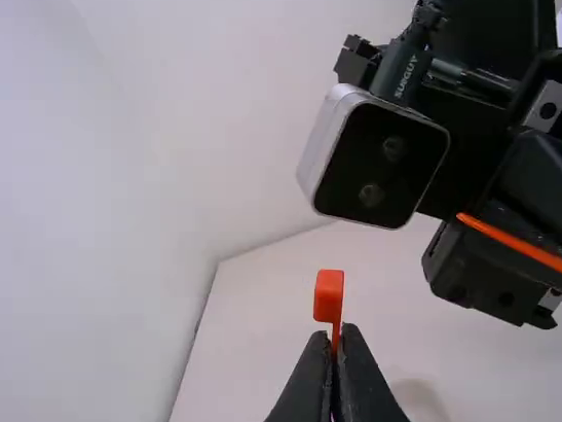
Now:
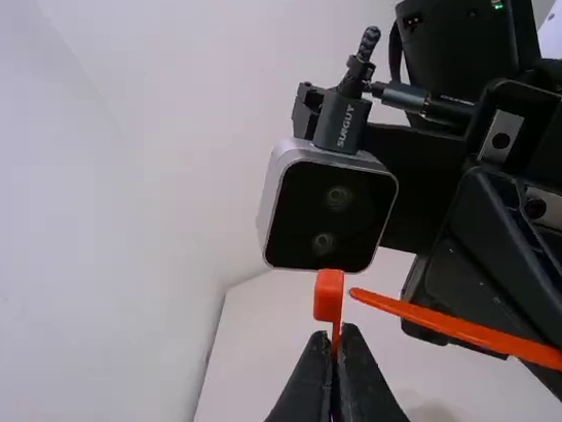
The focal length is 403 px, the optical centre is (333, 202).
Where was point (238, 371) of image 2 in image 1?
[227, 341]
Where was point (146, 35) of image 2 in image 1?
[155, 1]
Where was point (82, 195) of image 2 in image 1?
[82, 157]
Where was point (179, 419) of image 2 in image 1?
[166, 383]
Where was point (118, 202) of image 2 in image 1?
[117, 167]
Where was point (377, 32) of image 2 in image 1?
moved
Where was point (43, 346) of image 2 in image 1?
[39, 301]
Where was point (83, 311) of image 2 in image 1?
[79, 271]
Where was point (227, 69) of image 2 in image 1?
[234, 42]
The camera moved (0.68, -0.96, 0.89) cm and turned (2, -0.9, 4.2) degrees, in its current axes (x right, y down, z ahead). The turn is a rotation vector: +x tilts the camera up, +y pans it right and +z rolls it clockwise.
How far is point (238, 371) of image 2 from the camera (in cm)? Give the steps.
Match in image 1: (227, 341)
Lens distortion: small
Without the rotation = (227, 341) rotated by (-2, 0.9, -4.2) degrees = (243, 364)
Disparity in y = 364 - 371 = -7 px, too small to triangulate
Estimated depth ~ 72.3 cm
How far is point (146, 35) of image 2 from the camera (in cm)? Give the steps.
Match in image 1: (155, 1)
Lens distortion: small
Without the rotation = (155, 1) rotated by (-2, 0.9, -4.2) degrees = (152, 33)
Disparity in x = 152 - 146 = 6 px, too small to triangulate
Estimated depth ~ 80.0 cm
